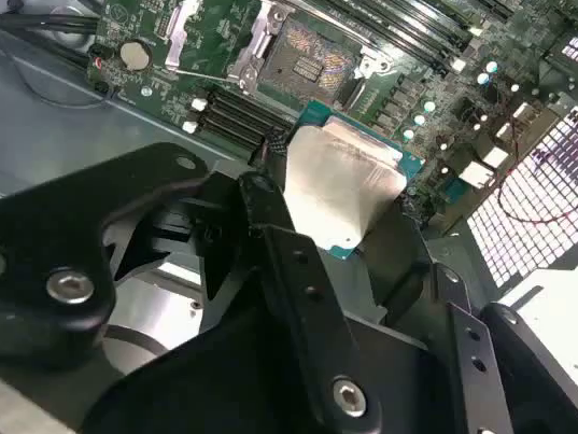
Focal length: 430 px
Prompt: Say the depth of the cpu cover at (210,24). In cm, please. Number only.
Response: 29.4

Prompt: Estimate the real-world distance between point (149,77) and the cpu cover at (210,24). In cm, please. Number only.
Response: 6.2

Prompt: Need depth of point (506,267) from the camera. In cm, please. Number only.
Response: 27.6

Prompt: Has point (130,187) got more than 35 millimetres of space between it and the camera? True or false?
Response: True.

